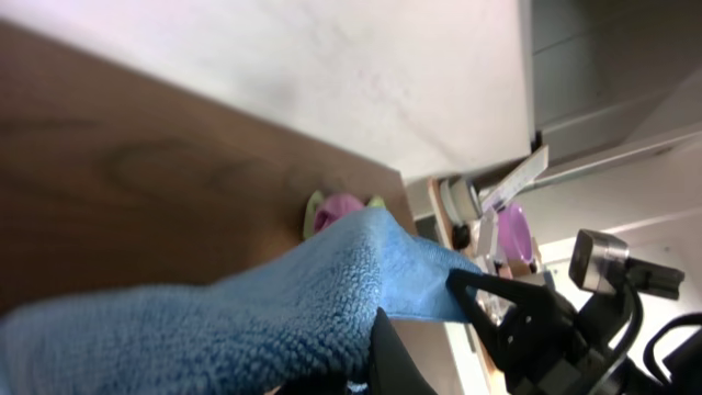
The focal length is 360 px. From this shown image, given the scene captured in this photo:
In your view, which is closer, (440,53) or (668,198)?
(440,53)

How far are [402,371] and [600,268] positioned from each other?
0.826 feet

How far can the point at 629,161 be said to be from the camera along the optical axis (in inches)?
100.96

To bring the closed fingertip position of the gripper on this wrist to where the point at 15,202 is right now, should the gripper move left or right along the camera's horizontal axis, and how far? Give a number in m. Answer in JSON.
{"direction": "left", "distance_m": 0.219}

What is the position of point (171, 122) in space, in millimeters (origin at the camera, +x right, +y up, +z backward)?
(-186, 77, -361)

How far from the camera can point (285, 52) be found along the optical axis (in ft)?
1.395

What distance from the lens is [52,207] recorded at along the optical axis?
24.6cm

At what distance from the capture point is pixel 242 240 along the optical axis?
398 millimetres

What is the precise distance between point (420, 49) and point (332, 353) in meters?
0.523

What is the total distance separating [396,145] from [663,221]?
8.792ft

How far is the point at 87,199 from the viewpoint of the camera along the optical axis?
0.878 feet

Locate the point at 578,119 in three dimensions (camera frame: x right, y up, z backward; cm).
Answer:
(76.4, 26.9, -120.2)

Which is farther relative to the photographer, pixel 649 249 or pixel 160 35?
pixel 649 249

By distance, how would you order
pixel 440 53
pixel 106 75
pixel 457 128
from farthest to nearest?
pixel 457 128 > pixel 440 53 > pixel 106 75

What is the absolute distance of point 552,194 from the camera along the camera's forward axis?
9.089 ft

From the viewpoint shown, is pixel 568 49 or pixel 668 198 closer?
pixel 568 49

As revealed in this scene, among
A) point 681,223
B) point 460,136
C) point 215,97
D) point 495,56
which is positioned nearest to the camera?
point 215,97

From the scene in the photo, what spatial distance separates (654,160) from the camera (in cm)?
250.4

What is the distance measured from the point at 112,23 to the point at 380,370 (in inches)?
14.64

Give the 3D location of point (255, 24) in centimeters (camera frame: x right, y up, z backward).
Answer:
(-10.4, 18.2, -37.3)

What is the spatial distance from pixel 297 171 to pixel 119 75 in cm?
26.5

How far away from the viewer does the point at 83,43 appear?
305 mm

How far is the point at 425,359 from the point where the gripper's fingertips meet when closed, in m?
0.750

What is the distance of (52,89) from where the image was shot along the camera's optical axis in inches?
10.64

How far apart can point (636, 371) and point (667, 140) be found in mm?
2083

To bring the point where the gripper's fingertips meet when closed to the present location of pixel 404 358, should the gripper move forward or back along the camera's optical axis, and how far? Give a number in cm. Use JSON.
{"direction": "back", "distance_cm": 3.0}

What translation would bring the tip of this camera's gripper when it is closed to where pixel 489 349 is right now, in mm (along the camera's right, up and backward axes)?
(106, -83, -178)
